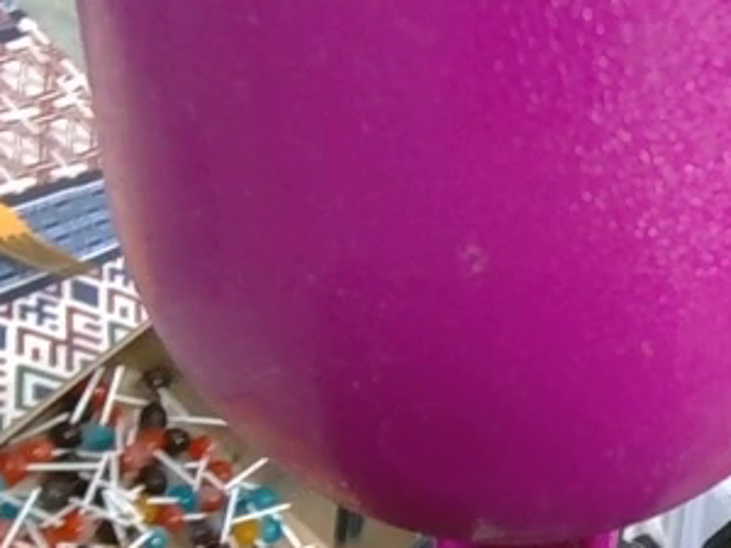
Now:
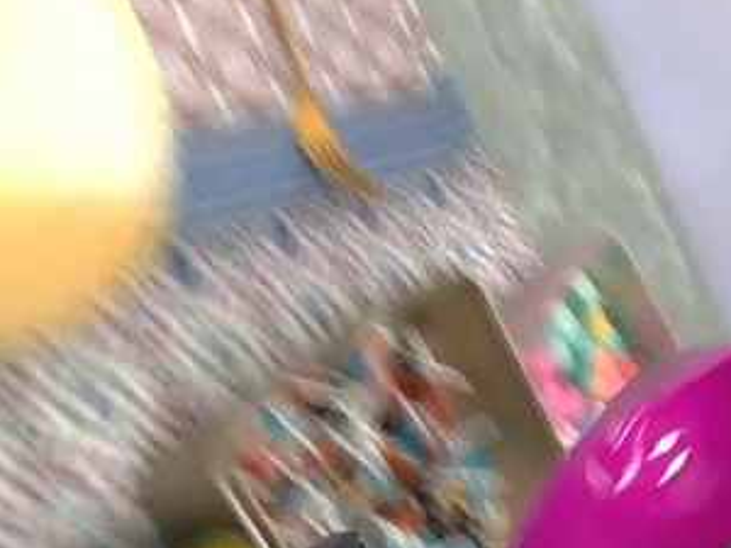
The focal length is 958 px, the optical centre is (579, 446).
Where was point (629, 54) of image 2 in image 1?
hidden
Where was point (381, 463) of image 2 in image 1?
[149, 524]
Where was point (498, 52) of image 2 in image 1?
hidden
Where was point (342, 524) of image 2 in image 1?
out of view
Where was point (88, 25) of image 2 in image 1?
out of view
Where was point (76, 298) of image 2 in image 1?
out of view
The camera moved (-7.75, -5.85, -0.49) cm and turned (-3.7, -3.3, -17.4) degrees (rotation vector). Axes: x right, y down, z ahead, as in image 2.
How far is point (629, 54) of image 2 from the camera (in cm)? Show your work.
Match in image 1: hidden, so can't triangulate
Depth by eye: about 79.4 cm
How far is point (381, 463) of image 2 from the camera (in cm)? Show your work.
Match in image 1: (149, 524)
Lens distortion: small
Corrected for the turn = (149, 524) rotated by (3.7, 3.3, 17.4) degrees = (218, 341)
Disparity in x = 218 - 381 = -163 px
Pixels from centre = 218 - 579 = -361 px
Depth = (focal length * move right - pixels from centre * move ahead) / disparity = (958 * (-7.75) - (-361) * (-0.49)) / (-163) = (-7424.5 - 176.89) / (-163) = -7601.39 / (-163) = 46.6 cm
